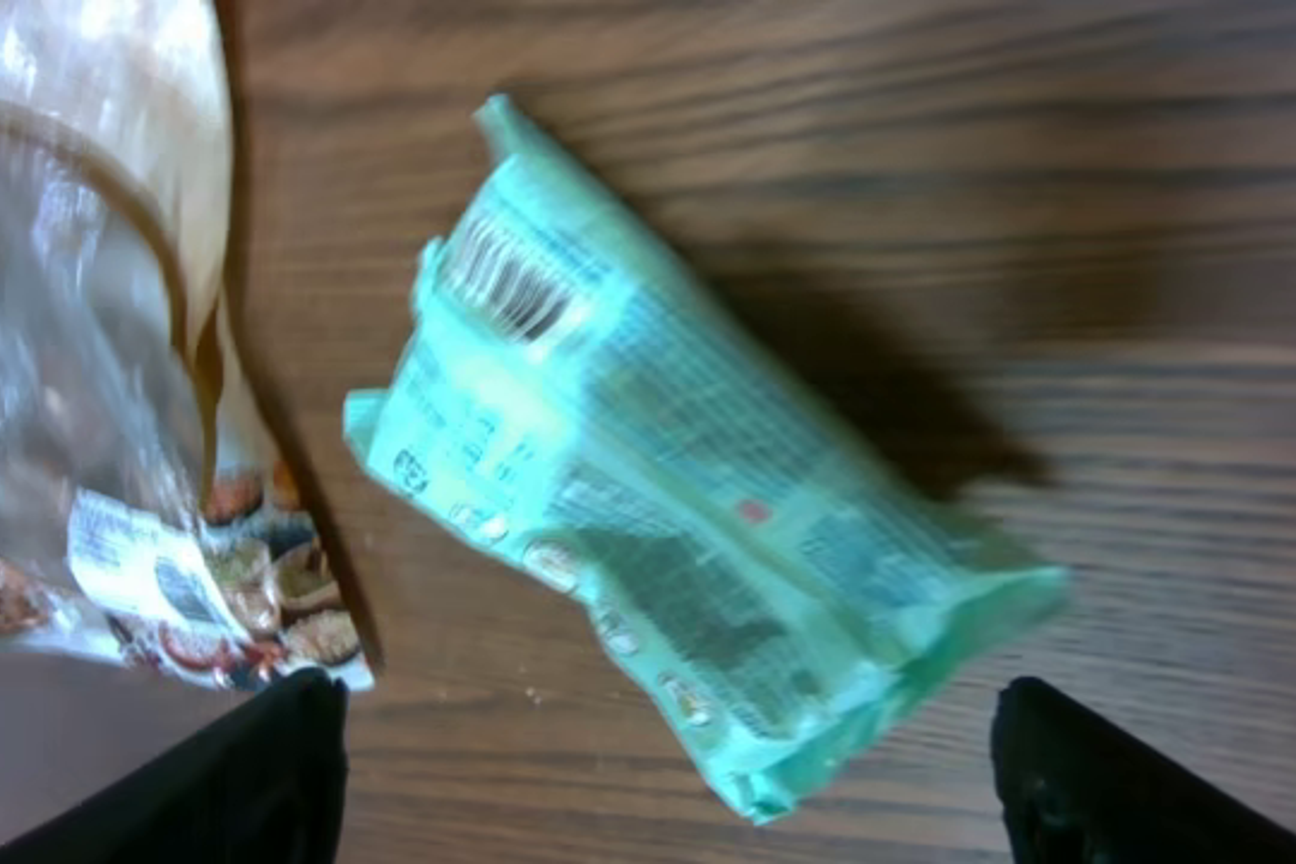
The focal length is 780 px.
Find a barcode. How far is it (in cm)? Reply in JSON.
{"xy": [500, 284], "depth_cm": 13.6}
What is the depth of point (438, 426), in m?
0.150
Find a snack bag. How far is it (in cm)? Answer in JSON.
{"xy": [128, 550], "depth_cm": 19.7}
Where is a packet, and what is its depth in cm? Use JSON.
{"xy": [591, 430], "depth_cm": 13.6}
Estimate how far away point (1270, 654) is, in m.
0.133
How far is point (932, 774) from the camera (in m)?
0.170
